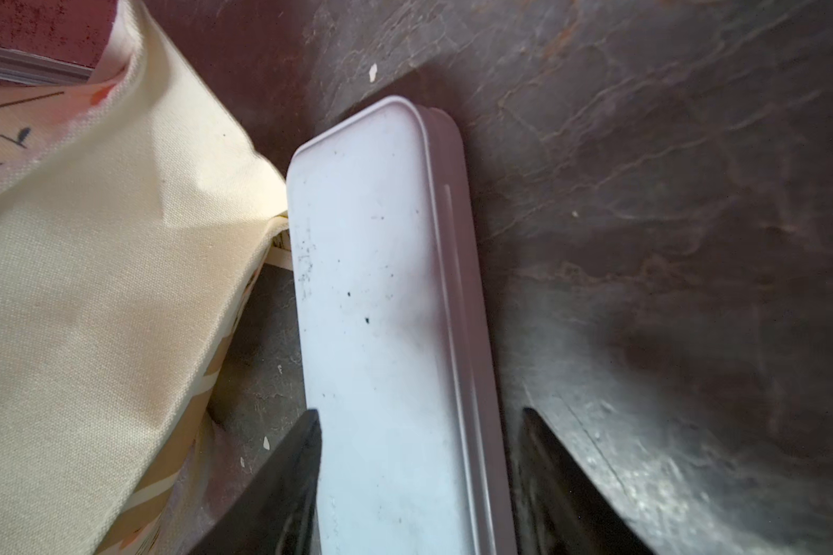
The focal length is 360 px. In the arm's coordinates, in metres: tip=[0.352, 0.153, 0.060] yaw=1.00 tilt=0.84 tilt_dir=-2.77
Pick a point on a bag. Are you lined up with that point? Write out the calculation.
Bag: pixel (49, 278)
Going straight down, the gripper lands at: (462, 404)
Gap right in the picture ≈ -0.147 m
Gap up in the picture ≈ 0.031 m
Picture right, in the arm's axes = (cos(yaw), sin(yaw)) = (cos(1.00), sin(1.00)) = (0.540, 0.841)
Picture up, in the arm's axes = (-sin(yaw), cos(yaw)) = (-0.841, 0.540)
Move = gap right × picture right + gap up × picture up = -0.147 × (0.540, 0.841) + 0.031 × (-0.841, 0.540) = (-0.105, -0.107) m
Goal = tip + move = (0.352, 0.153) + (-0.105, -0.107) = (0.247, 0.046) m
Distance to move = √((-0.105)² + (-0.107)²) = 0.150 m
Lined up (within 0.02 m)? 0.150 ≥ 0.02, so no
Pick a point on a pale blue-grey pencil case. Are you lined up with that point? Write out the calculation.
Pale blue-grey pencil case: pixel (384, 278)
Going straight down, the gripper lands at: (462, 404)
Gap right in the picture ≈ -0.029 m
Gap up in the picture ≈ 0.034 m
Picture right, in the arm's axes = (cos(yaw), sin(yaw)) = (cos(1.00), sin(1.00)) = (0.540, 0.841)
Picture up, in the arm's axes = (-sin(yaw), cos(yaw)) = (-0.841, 0.540)
Move = gap right × picture right + gap up × picture up = -0.029 × (0.540, 0.841) + 0.034 × (-0.841, 0.540) = (-0.044, -0.006) m
Goal = tip + move = (0.352, 0.153) + (-0.044, -0.006) = (0.308, 0.147) m
Distance to move = √((-0.044)² + (-0.006)²) = 0.044 m
Lined up (within 0.02 m)? 0.044 ≥ 0.02, so no
